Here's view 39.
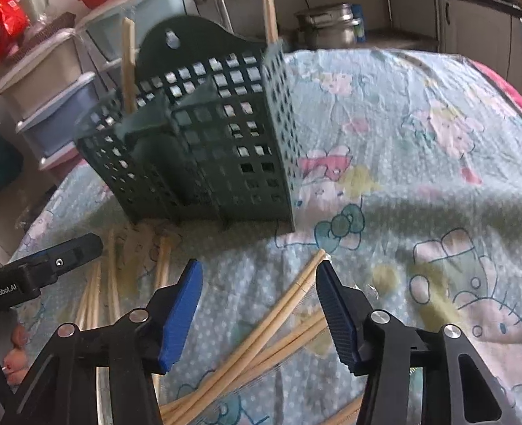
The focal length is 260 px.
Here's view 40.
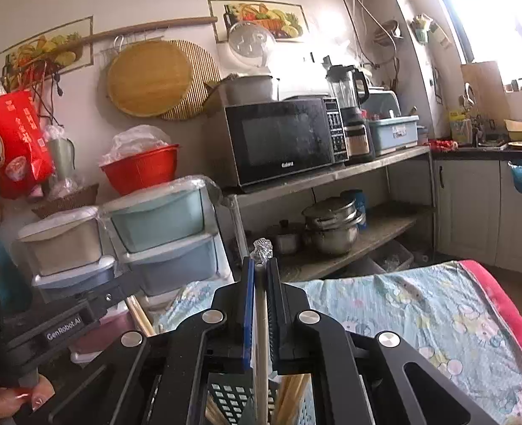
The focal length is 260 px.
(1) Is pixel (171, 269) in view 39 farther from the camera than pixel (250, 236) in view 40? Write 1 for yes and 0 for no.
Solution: 0
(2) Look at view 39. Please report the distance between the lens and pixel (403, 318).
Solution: 129 millimetres
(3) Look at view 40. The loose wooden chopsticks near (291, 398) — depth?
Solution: 191 millimetres
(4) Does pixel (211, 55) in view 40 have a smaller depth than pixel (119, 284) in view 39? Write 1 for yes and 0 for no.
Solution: 0
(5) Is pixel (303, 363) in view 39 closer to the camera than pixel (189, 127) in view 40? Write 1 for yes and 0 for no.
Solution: 1
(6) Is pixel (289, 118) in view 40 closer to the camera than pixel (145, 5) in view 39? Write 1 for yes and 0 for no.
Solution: 0
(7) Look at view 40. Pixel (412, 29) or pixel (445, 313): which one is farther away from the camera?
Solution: pixel (412, 29)
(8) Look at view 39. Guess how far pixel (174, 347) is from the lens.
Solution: 73 millimetres
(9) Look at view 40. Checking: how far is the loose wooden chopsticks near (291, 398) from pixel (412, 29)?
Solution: 2023 millimetres
